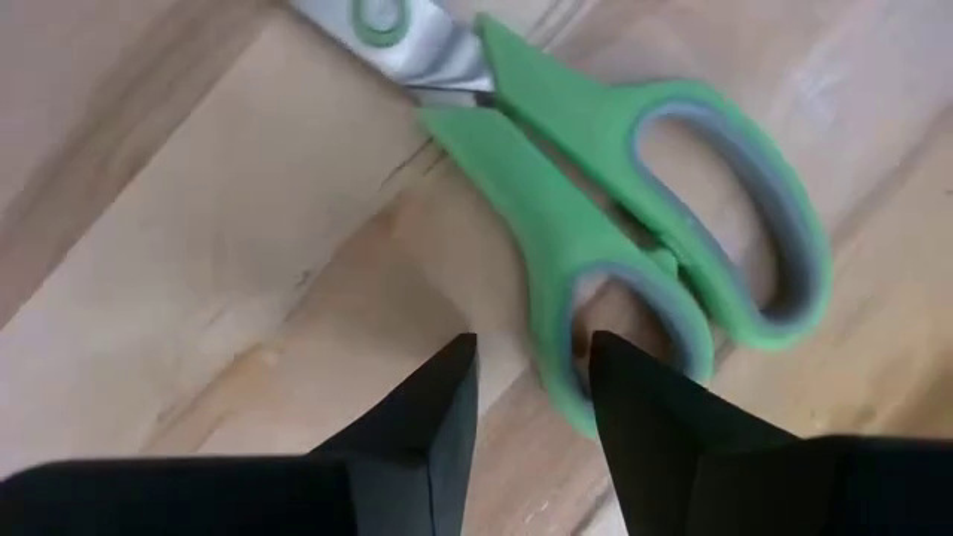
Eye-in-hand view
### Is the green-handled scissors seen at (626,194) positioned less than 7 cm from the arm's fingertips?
Yes.

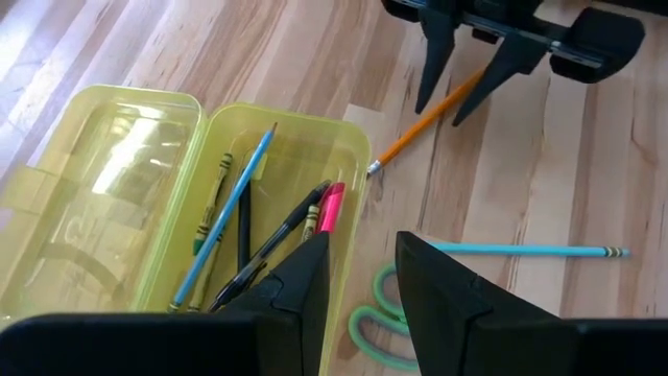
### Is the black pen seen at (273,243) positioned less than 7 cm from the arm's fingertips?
No.

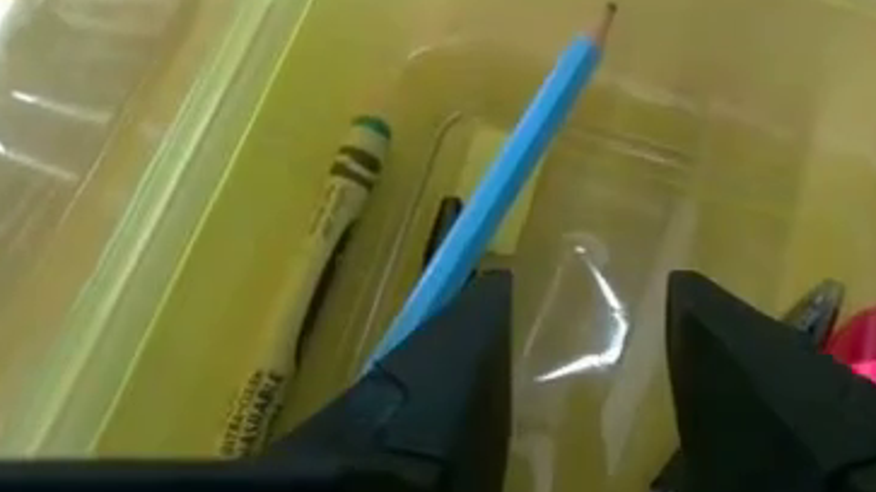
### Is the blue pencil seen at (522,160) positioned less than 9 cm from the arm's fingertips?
Yes.

